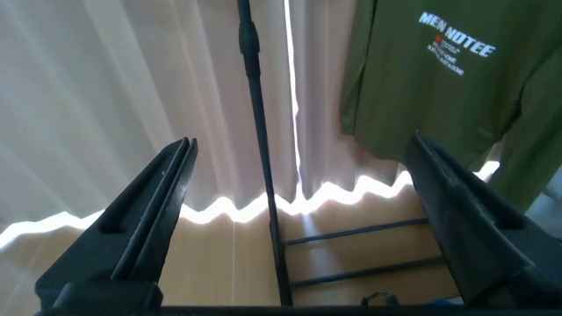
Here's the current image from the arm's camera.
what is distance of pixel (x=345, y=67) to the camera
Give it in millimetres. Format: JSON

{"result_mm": 673}

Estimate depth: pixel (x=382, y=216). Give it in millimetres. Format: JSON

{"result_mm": 1092}

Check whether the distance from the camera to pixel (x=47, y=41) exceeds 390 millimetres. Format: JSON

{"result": true}

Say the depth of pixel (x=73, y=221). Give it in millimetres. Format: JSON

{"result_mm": 1151}

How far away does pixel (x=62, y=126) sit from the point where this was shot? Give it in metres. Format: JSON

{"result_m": 0.817}

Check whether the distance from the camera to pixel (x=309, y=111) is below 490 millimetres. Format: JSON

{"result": false}

